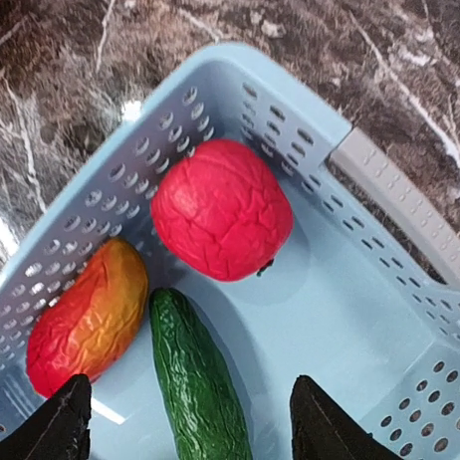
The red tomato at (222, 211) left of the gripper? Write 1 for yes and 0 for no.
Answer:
0
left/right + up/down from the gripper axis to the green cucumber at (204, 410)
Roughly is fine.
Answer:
Right: 0.01 meters; down: 0.07 meters.
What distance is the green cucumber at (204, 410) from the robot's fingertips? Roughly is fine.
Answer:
Around 0.08 meters.
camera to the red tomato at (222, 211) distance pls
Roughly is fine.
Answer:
Around 0.14 meters.
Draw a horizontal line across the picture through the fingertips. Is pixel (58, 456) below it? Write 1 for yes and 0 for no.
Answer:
1.
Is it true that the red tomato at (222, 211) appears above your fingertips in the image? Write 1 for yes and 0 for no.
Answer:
1.
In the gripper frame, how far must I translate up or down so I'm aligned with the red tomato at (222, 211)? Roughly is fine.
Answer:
Up: 0.03 meters.
